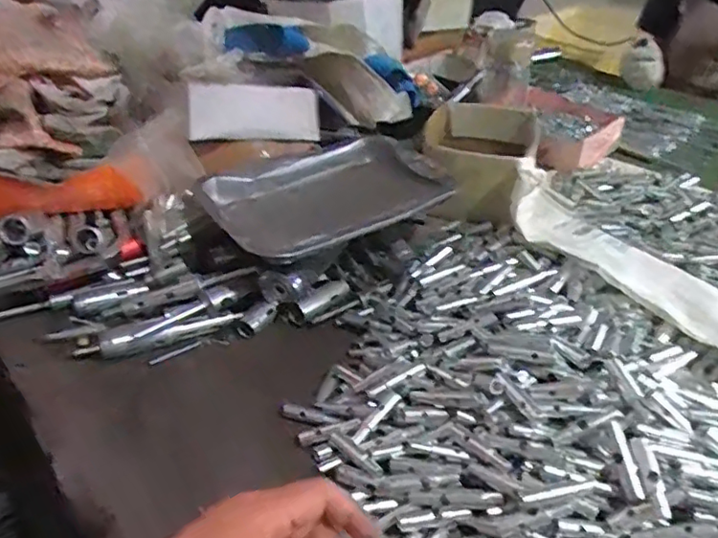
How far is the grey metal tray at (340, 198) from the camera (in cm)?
61.7
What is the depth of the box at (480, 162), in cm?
77.4
